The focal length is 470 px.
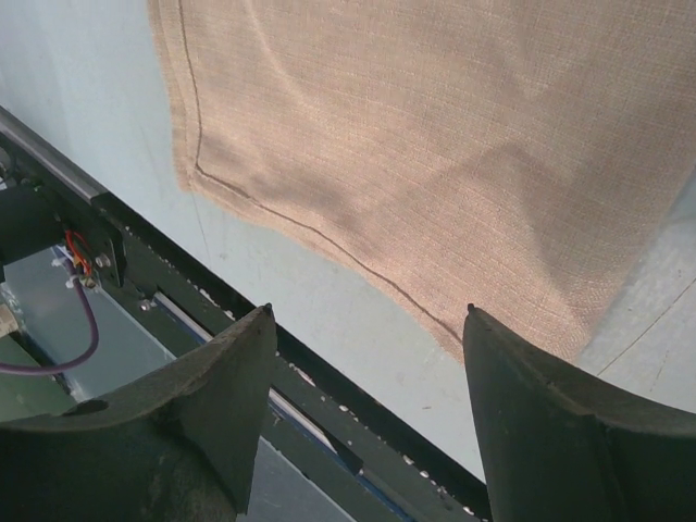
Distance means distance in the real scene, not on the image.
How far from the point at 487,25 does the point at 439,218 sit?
0.074 metres

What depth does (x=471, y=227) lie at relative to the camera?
7.38 inches

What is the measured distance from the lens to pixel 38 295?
0.685 metres

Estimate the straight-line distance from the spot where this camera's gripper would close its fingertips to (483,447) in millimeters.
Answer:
52

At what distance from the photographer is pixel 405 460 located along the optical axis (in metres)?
0.302

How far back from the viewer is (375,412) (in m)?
0.305

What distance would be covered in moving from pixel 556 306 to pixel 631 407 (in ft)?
0.378

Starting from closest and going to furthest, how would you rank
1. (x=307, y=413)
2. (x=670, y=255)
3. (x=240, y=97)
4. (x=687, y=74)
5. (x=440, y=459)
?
(x=687, y=74) → (x=670, y=255) → (x=240, y=97) → (x=440, y=459) → (x=307, y=413)

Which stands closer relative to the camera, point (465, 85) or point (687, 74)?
point (687, 74)

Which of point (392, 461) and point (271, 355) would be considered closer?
point (271, 355)

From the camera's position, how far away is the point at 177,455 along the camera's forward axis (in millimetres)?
75

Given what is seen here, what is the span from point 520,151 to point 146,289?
1.201 feet

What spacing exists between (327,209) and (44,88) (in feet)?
0.961

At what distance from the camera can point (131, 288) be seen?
0.445 meters

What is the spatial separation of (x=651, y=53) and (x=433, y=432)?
22.0 centimetres

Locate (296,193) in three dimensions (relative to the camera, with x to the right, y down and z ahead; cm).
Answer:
(-2.7, -3.6, 24.8)

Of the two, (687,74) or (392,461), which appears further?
(392,461)

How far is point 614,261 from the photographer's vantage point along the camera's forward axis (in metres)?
0.161

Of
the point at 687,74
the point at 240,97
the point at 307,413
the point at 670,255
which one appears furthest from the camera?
the point at 307,413

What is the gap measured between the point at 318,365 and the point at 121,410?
0.255 meters

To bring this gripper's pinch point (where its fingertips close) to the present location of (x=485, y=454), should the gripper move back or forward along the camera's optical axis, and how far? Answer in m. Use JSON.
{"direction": "back", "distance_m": 0.033}

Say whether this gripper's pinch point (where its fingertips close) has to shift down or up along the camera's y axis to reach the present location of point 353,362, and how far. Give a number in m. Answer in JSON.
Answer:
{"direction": "down", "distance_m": 0.046}

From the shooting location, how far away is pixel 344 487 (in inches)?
14.38

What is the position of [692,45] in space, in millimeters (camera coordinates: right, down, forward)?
(95, -59, 122)

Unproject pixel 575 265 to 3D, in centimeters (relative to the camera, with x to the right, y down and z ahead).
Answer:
(8.4, 0.2, 16.8)

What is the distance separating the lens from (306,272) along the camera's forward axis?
0.280 meters

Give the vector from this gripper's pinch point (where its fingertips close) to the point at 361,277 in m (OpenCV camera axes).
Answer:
(0.001, -0.008, 0.103)
